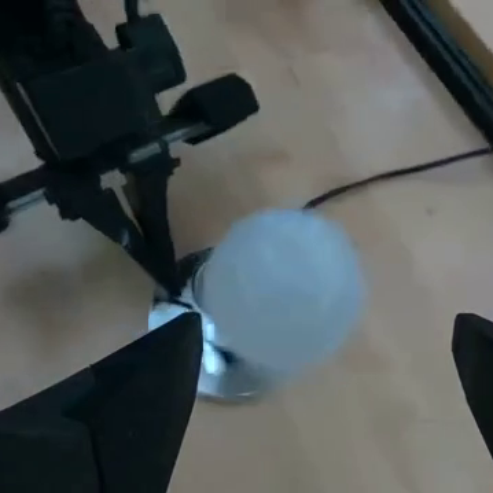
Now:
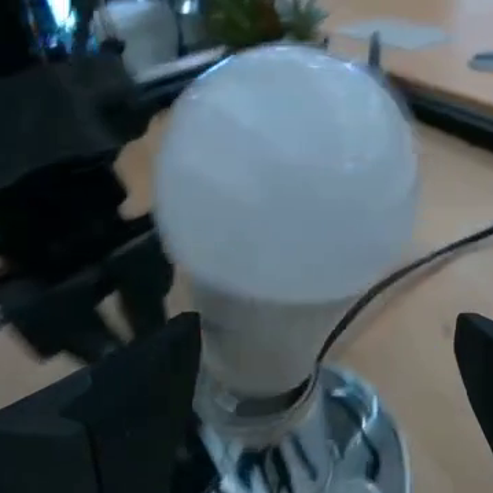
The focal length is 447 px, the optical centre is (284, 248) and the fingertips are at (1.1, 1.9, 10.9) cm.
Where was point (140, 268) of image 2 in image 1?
[152, 167]
